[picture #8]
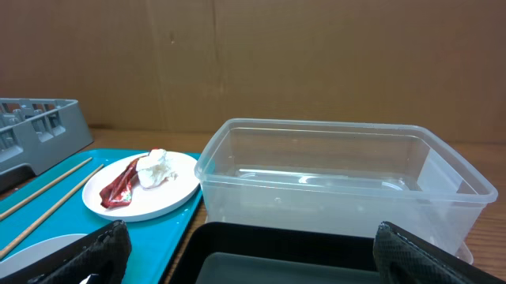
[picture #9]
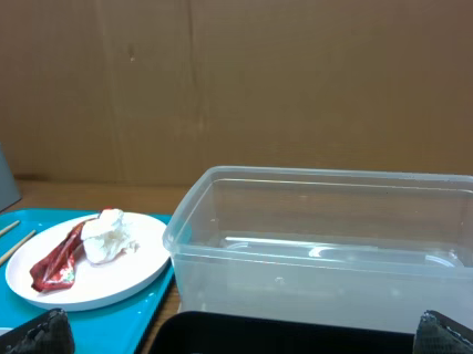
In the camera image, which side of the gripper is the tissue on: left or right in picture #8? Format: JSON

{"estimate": "left"}

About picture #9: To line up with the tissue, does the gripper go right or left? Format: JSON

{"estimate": "left"}

